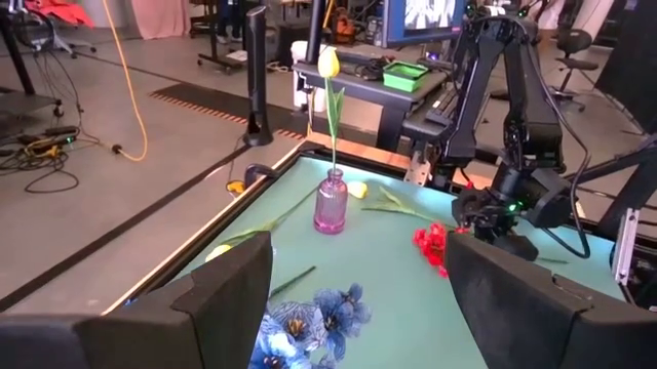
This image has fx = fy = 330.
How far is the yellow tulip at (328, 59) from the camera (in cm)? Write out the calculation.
Actual size ≈ 5.0 cm
Edge pixels: (328, 47), (328, 77)
Apparent size = 77 − 47 = 30 px
Distance = focal length × actual size / apparent size = 330 × 5.0 / 30 = 55.0 cm
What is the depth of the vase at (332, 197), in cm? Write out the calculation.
Actual size ≈ 13.2 cm
Edge pixels: (327, 234), (336, 169)
Apparent size = √((336 − 327)² + (234 − 169)²) = 66 px
Distance = focal length × actual size / apparent size = 330 × 13.2 / 66 = 66.0 cm
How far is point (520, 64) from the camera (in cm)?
52.4
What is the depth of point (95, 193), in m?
2.063
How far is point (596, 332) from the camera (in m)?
0.053
